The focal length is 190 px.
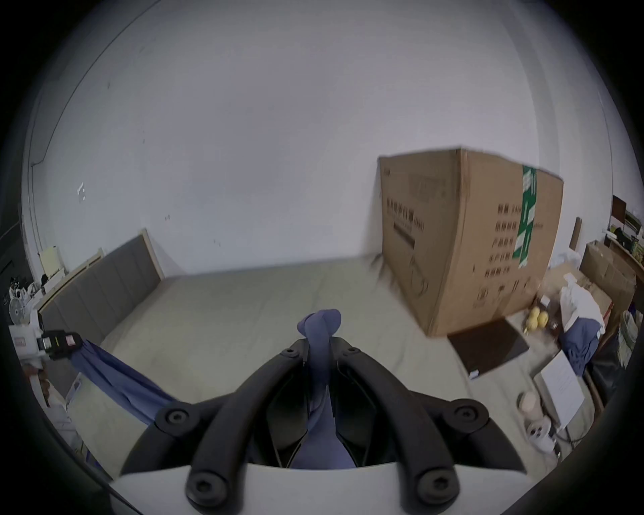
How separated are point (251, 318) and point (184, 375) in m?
0.322

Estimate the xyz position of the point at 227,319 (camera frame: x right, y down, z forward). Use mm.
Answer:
(-362, 236, 649)

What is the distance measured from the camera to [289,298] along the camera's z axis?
2.433ft

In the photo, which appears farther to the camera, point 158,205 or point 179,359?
point 158,205

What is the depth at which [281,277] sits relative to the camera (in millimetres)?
911

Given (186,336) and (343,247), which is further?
(343,247)

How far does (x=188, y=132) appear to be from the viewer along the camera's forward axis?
2.330 feet

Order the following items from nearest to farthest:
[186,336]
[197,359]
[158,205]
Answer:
[197,359] < [186,336] < [158,205]

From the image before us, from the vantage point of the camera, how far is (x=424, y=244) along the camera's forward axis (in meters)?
0.463

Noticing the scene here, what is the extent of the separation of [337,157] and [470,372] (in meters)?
0.970

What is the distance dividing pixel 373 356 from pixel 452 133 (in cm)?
113.9

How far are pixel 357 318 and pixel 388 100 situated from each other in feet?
3.257

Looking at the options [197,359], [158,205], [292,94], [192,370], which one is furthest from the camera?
[158,205]

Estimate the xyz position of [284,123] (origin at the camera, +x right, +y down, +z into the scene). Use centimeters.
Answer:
(-17.8, -63.3, 74.5)

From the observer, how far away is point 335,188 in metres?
0.894

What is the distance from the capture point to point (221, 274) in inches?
39.43

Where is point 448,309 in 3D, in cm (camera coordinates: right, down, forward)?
(35.5, 14.5, 44.5)

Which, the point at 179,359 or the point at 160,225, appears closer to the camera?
the point at 179,359

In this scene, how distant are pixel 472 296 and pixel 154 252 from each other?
5.613 ft

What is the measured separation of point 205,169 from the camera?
0.814 m

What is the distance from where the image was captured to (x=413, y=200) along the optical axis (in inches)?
19.42

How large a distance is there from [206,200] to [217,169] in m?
0.181

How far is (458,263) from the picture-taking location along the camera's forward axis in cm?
38.3
